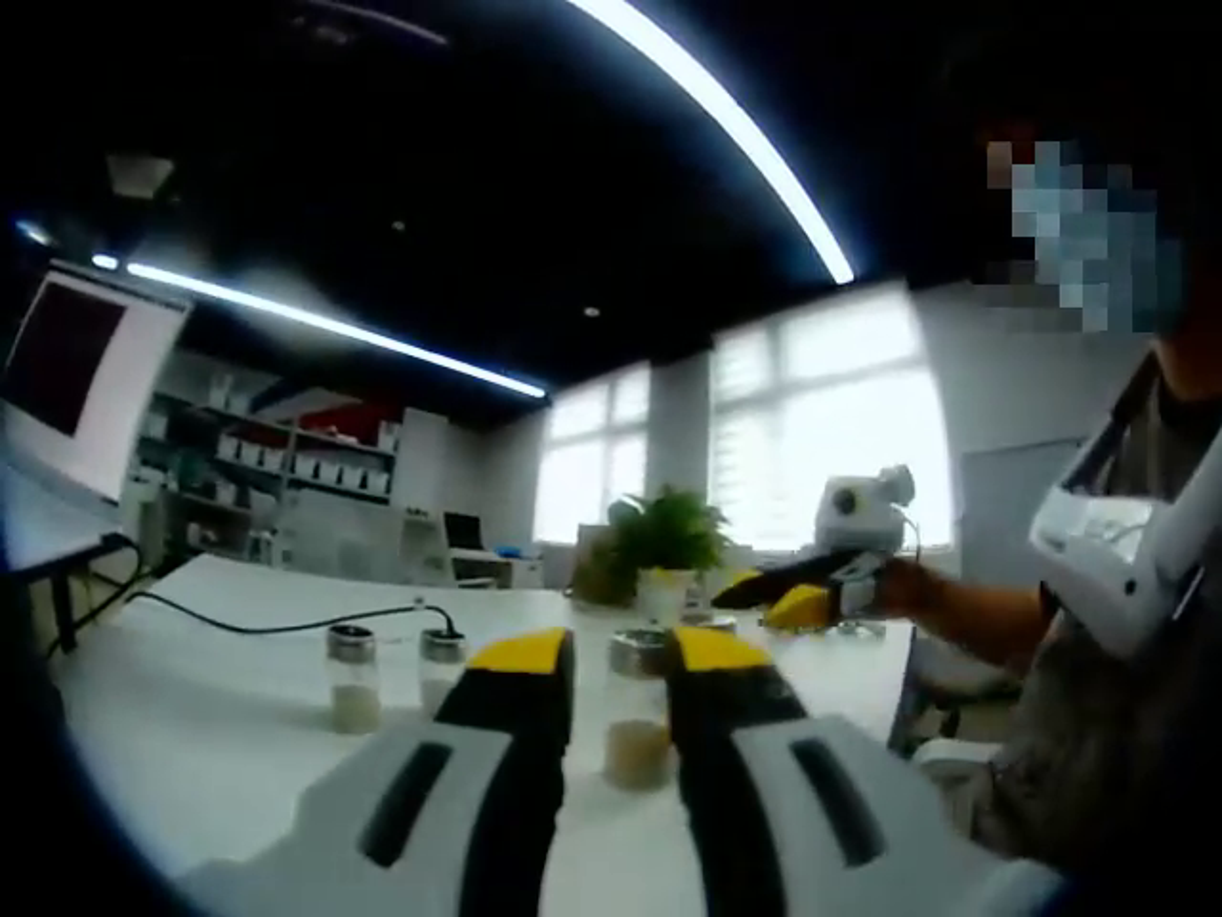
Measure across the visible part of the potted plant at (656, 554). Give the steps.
True size ≈ 28.7 cm
Edges: (609, 530), (696, 575)
Size in the image = √((696 − 609)² + (575 − 530)²) = 98 px
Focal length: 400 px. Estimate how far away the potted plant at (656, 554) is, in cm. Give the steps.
Depth = focal length × true size / size in the image = 400 × 28.7 / 98 = 117.1 cm
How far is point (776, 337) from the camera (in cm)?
279.2
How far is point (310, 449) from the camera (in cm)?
383.2
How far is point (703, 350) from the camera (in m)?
3.311
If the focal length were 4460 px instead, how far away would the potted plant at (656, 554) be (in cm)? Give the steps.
Depth = focal length × true size / size in the image = 4460 × 28.7 / 98 = 1306.1 cm
